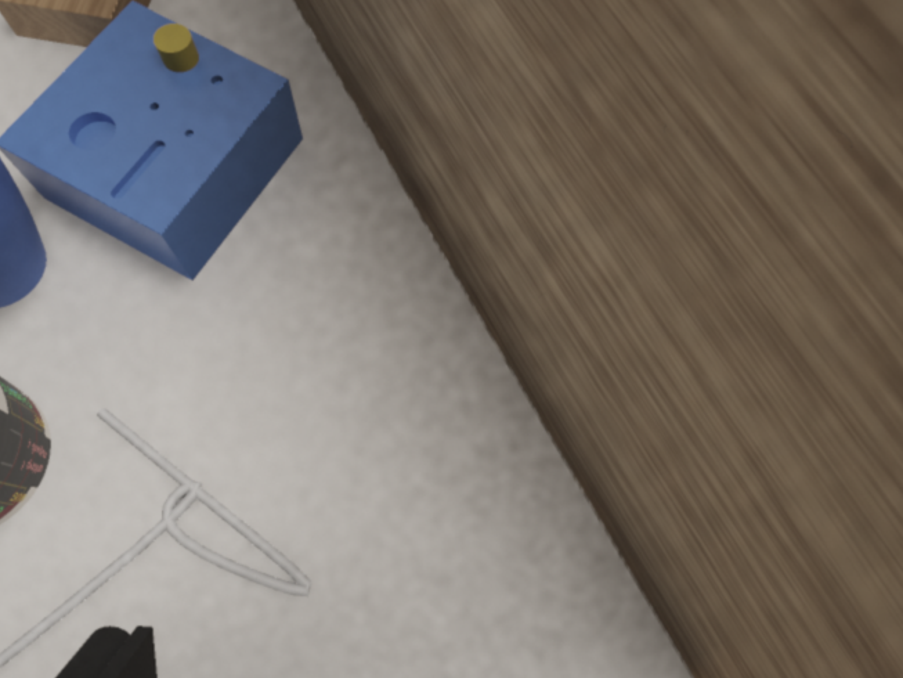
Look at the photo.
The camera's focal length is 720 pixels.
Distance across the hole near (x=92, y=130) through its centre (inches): 1.0
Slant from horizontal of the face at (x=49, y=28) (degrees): 90
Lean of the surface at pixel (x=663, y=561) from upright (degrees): 0
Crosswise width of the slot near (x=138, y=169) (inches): 0.3
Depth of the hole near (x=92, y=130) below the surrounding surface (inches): 0.3
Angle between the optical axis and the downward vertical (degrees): 21
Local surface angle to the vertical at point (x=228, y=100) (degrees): 90
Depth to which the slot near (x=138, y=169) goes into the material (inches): 0.2
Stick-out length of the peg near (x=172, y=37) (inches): 0.7
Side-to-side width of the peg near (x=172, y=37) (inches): 0.8
